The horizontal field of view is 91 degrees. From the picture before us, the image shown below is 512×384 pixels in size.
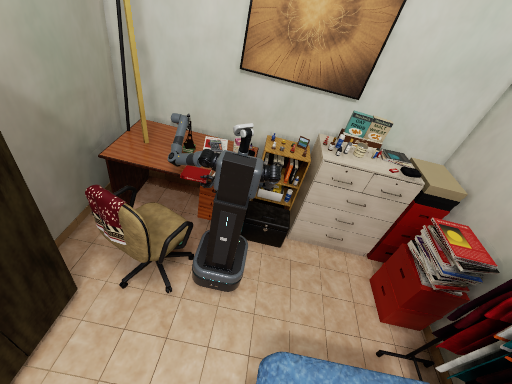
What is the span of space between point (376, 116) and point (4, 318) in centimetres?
281.5

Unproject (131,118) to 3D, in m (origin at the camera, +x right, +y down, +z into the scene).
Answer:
(-1.267, -0.748, 2.560)

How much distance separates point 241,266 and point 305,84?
161.3 cm

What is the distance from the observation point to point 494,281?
174.9cm

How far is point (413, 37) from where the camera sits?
1863 mm

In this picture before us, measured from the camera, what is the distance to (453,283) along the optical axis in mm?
1818

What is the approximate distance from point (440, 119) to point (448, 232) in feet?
3.40

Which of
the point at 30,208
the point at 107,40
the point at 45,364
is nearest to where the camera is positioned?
the point at 30,208

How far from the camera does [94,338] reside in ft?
5.55

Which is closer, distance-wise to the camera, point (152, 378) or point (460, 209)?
point (152, 378)

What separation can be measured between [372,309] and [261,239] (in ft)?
3.91

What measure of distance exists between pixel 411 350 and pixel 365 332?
0.39 meters

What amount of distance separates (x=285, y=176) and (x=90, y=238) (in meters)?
1.86

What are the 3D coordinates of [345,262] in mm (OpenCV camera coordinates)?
(938, 739, 2635)

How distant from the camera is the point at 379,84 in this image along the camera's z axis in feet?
6.85

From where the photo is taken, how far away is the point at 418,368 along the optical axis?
1838 mm

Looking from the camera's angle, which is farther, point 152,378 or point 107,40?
point 107,40

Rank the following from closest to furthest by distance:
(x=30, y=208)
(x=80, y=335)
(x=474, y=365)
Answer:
(x=30, y=208) → (x=474, y=365) → (x=80, y=335)

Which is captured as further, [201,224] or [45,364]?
[201,224]

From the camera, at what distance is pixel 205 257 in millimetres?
2046

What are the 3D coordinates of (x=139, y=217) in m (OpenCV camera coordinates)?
(-0.641, 0.140, 1.384)

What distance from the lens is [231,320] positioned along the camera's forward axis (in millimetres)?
1961

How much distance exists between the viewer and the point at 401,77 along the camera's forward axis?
6.684ft
